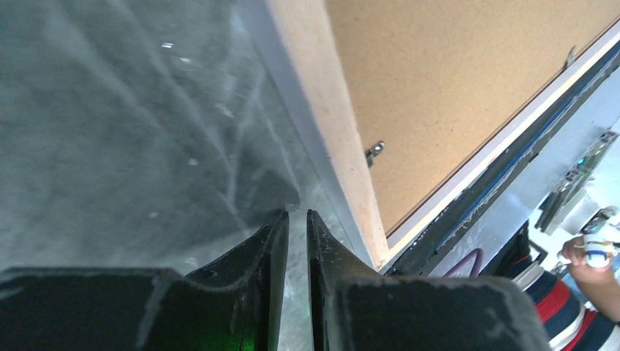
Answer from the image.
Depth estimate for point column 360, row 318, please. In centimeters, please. 3.1 cm.
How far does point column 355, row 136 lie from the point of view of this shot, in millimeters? About 118 mm from the camera.
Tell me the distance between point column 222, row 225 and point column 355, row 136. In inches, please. Looks like 2.6 in.
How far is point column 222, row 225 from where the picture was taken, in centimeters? It's roughly 13.1 cm from the lens.
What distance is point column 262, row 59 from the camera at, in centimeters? Point column 262, row 59 sits about 10.0 cm away.
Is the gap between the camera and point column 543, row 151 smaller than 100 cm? Yes
